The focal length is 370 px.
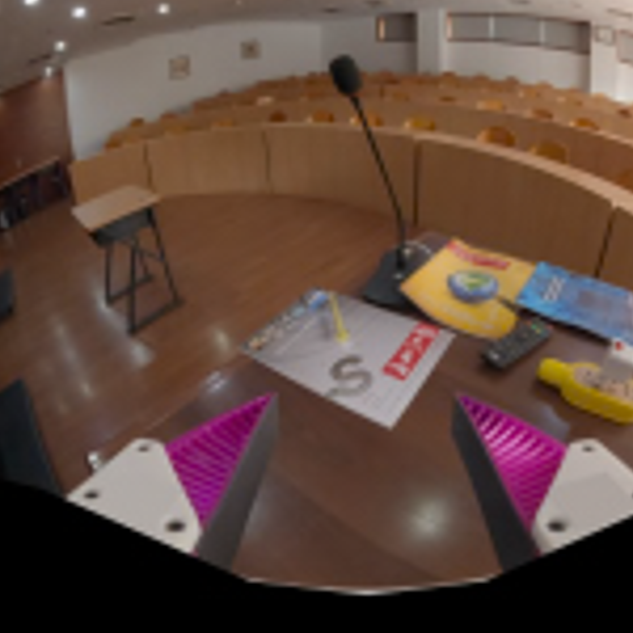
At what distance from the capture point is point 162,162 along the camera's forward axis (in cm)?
376.5

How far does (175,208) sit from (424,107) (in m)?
3.064

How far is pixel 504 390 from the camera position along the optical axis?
468 mm

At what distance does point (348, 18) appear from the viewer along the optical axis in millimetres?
6036

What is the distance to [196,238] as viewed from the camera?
3199 mm

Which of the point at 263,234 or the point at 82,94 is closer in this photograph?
the point at 263,234

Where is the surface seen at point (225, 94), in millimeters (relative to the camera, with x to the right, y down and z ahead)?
(-1637, -3566, 5206)

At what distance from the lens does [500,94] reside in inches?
143.66

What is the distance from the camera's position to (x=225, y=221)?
3434 mm

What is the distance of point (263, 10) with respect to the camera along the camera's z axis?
4226 mm

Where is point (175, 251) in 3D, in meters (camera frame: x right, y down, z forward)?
(-1.258, -0.531, 3.053)

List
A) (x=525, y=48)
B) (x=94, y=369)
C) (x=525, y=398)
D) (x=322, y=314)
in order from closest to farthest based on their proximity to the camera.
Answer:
(x=525, y=398) → (x=322, y=314) → (x=94, y=369) → (x=525, y=48)

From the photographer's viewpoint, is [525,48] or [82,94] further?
[525,48]

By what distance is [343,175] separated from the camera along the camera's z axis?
3252 millimetres

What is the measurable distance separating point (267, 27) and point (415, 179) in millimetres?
5764

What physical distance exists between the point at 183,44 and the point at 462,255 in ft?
21.592

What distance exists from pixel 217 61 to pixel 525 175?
239.18 inches

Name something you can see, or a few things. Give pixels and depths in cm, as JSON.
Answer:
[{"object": "gooseneck microphone", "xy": [352, 94], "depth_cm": 38.1}, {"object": "small table", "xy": [128, 225], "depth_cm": 193.8}]
